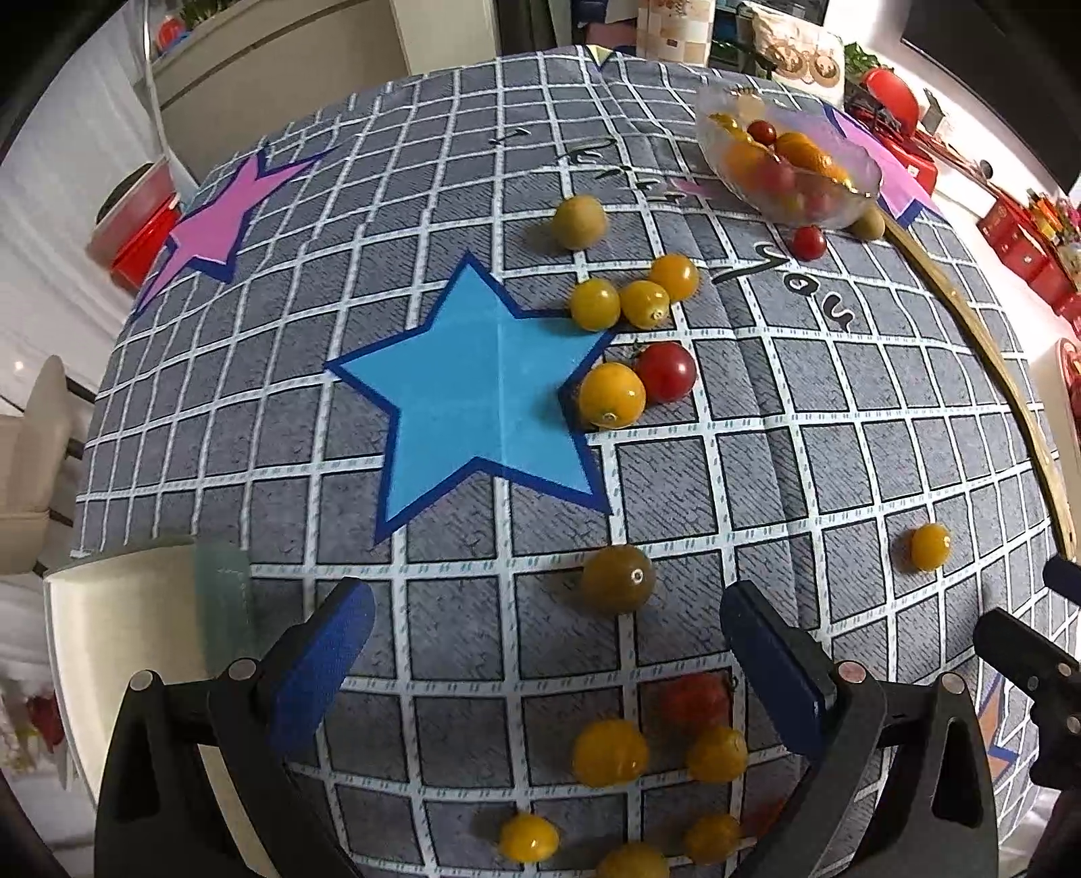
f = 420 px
The olive-brown tomato less wide than 4.4 cm? Write 1 for yes and 0 for no. 1
how far apart the olive-brown tomato at (617, 579) and the grey checked cloth at (777, 473)
Measure in centimeters. A rough figure will do. 8 cm
